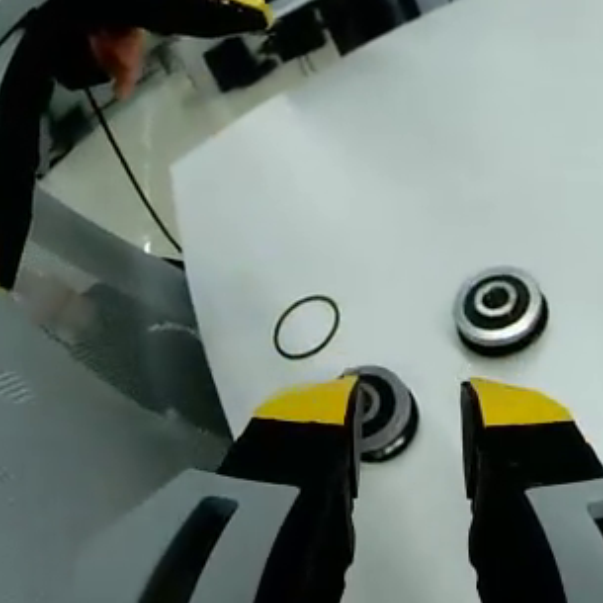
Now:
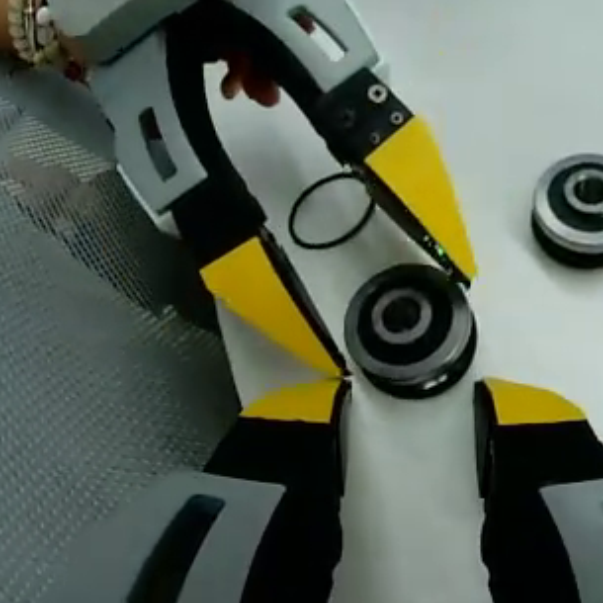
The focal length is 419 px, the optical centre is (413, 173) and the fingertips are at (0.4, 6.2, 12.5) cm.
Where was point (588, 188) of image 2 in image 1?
[493, 297]
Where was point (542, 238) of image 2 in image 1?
[461, 339]
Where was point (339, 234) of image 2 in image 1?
[313, 346]
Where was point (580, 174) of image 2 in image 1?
[487, 287]
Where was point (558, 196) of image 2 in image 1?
[469, 307]
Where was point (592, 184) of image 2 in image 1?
[496, 293]
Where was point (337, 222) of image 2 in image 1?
[311, 336]
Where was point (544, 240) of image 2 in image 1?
[463, 340]
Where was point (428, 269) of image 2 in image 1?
[376, 369]
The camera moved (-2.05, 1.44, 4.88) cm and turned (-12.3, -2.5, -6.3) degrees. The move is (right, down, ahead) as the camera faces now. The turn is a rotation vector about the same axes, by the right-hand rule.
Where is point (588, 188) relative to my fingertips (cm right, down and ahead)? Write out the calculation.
Same point in image 1: (493, 297)
Lens distortion: too large to triangulate
Estimated depth ~ 14.1 cm
Right of the camera ~ 6.3 cm
Down from the camera ~ 0.5 cm
Offset = (right, down, depth) - fingertips = (6.3, 0.5, 14.1) - (0.4, 6.2, 12.5) = (5.9, -5.7, 1.6) cm
Would closing now pinch that exact spot? no
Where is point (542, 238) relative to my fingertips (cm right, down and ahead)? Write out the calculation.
Same point in image 1: (461, 339)
Lens distortion: small
Corrected for the turn = (461, 339) rotated by (12.3, 2.5, 6.3) degrees = (463, 247)
Disparity in x = 463 - 542 = -79 px
Pixels from centre = 463 - 413 = 50 px
Depth = (focal length * move right - pixels from centre * move ahead) / disparity = (419 * (-2.05) - 50 * 4.88) / (-79) = (-858.95 - 244) / (-79) = -1102.95 / (-79) = 14.0 cm
Right of the camera ~ 4.5 cm
Down from the camera ~ 2.2 cm
Offset = (right, down, depth) - fingertips = (4.5, 2.2, 14.0) - (0.4, 6.2, 12.5) = (4.1, -4.0, 1.5) cm
Would closing now pinch that exact spot? no
